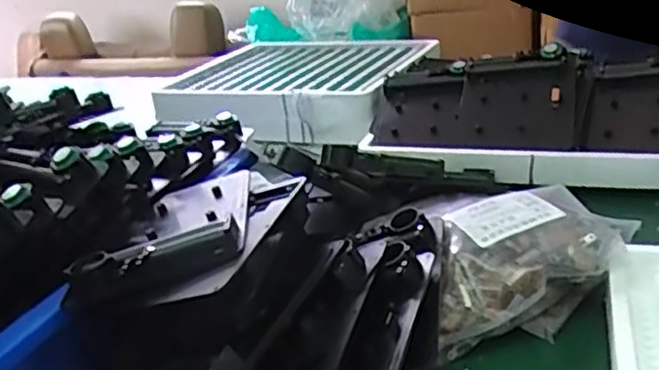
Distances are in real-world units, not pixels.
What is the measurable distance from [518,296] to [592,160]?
0.795 ft

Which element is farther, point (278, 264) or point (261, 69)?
point (261, 69)

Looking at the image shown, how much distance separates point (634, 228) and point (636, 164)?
0.092m

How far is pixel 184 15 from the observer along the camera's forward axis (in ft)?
8.975

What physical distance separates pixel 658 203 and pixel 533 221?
0.690ft

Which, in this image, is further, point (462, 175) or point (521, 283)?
point (462, 175)

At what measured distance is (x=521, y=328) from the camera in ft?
1.500

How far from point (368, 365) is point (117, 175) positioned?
8.76 inches

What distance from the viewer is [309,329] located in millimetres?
409

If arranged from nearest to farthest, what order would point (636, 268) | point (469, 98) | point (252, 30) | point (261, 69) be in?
point (636, 268) < point (469, 98) < point (261, 69) < point (252, 30)

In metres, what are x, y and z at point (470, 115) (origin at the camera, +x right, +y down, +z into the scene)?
(0.146, -0.073, 0.712)

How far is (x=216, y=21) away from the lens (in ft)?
9.126

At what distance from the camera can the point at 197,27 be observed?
2.747 meters

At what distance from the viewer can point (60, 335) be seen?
395 mm

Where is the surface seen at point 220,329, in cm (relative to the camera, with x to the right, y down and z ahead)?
(-5.9, 7.9, 37.1)

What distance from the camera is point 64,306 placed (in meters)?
0.399

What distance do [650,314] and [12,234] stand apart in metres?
0.390

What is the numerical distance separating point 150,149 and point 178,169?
33 mm

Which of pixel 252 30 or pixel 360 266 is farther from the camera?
pixel 252 30

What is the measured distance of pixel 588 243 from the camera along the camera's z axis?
45.8 cm

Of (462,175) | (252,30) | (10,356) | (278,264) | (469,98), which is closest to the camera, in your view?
(10,356)

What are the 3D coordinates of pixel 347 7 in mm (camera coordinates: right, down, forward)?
(61, -609, 2340)

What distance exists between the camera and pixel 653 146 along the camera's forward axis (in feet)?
2.077
